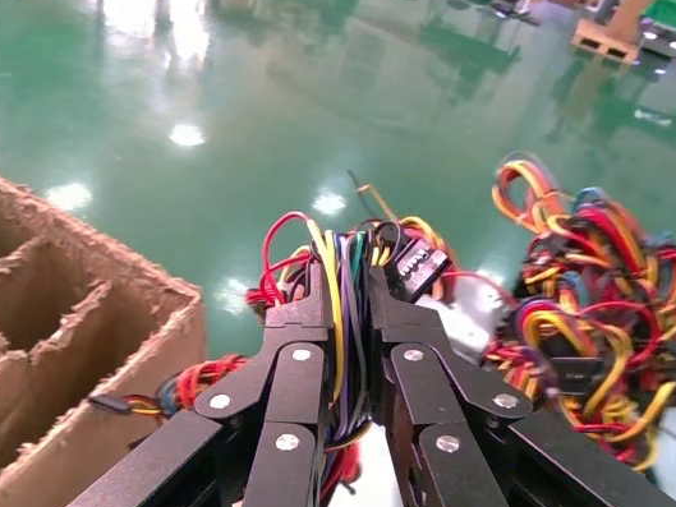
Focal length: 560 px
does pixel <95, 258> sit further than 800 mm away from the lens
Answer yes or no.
no
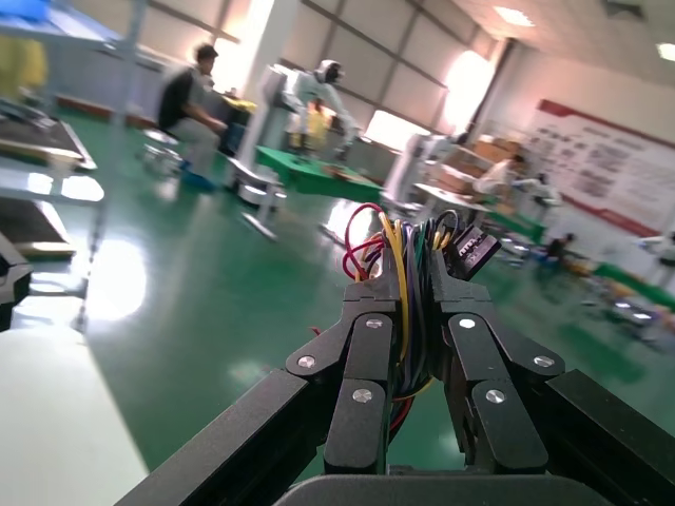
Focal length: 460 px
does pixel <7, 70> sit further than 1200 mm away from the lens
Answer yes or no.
yes
